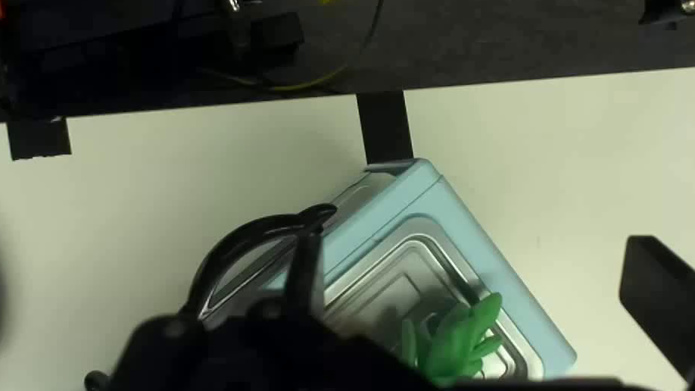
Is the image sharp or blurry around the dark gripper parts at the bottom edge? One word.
Blurry
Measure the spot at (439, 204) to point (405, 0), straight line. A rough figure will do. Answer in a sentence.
Between the spot at (439, 204) and point (405, 0), the distance is 1.18 m.
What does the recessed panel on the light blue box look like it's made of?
It looks like shiny silver metal.
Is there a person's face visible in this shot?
No, there's no face in view.
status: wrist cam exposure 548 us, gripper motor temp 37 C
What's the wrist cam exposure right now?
548 us
